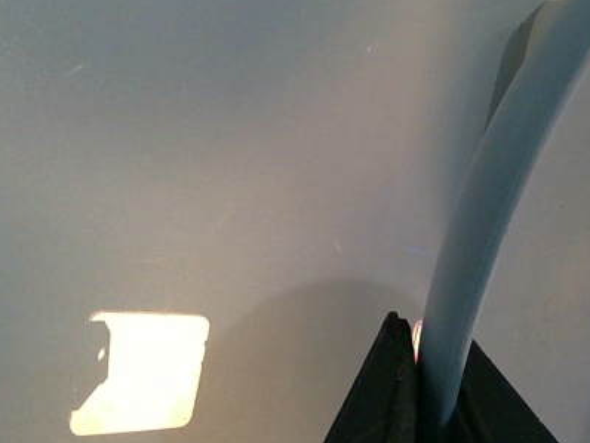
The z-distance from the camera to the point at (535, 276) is 11.3cm.
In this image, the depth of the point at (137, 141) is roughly 30.3cm.
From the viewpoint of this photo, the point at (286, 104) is 34.0cm away.
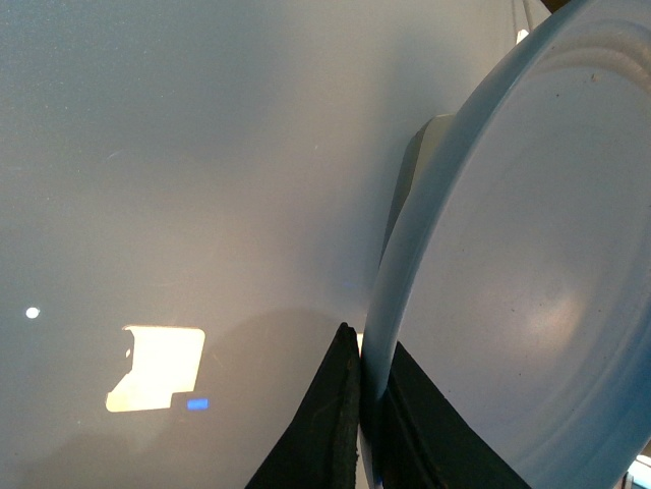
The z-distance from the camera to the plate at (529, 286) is 14.3cm.
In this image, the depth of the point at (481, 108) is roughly 8.0cm.
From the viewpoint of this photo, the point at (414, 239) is 8.0cm away.
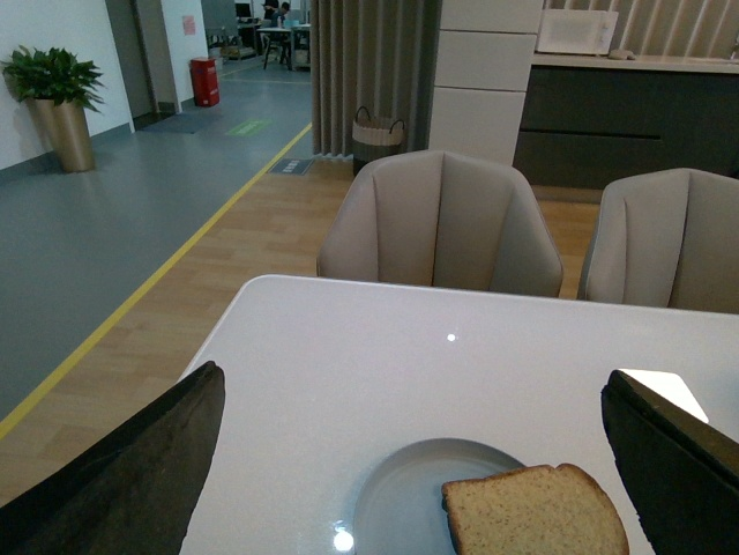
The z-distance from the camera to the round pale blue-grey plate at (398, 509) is 44.5cm.
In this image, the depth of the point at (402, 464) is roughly 48.0cm.
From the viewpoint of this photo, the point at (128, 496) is 6.7cm away.
